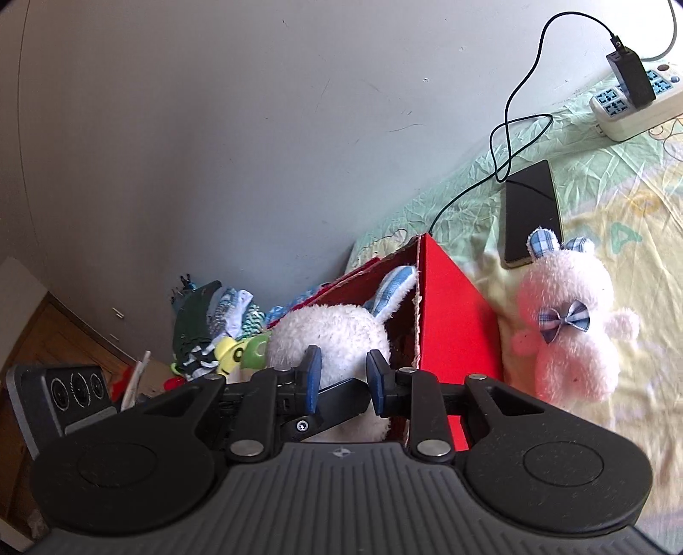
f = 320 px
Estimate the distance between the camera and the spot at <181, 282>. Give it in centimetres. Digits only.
105.9

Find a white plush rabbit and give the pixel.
<337, 338>

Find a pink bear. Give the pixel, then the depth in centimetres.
<568, 325>, 17.9 centimetres

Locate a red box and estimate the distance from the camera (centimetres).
<453, 325>, 21.2 centimetres

